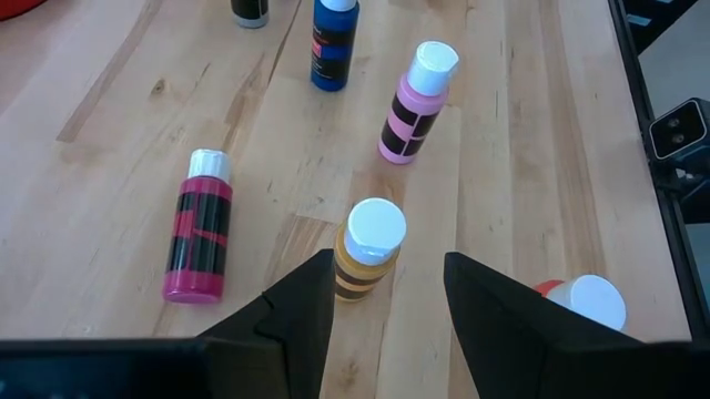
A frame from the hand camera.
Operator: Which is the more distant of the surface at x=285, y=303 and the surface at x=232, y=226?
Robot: surface at x=232, y=226
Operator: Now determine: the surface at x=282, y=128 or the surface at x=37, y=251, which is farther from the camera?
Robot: surface at x=282, y=128
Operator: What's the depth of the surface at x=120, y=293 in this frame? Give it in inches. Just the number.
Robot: 8.8
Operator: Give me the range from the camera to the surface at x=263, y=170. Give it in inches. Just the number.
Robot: 10.8
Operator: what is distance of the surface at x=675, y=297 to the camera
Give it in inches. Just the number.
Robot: 11.1
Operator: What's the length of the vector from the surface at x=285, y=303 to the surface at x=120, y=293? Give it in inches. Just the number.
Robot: 8.1
